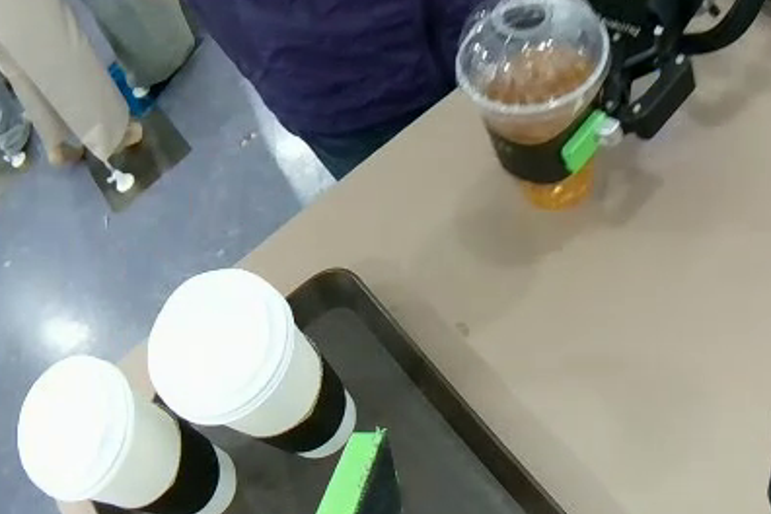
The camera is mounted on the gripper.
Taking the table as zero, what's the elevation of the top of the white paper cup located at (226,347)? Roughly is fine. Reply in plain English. Its top is 18 centimetres up.
